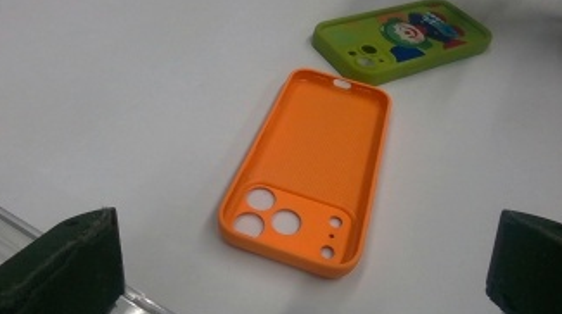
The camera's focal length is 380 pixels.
Width-wise, the orange phone case seen at (312, 163) comes in at 8 centimetres.
The estimated depth of the green phone case seen at (402, 37) from the camera is 31 centimetres.
The straight-line distance between the orange phone case seen at (312, 163) and the green phone case seen at (402, 37) is 16 centimetres.
